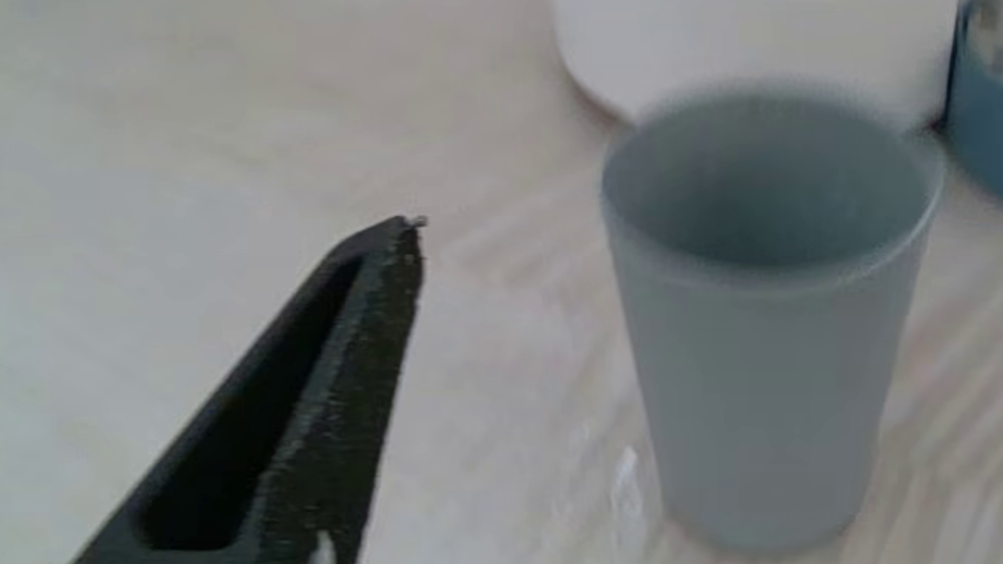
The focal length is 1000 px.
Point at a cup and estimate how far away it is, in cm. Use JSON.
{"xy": [766, 189], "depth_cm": 27.9}
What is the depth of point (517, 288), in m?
0.404
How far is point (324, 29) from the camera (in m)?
0.615
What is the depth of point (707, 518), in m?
0.296
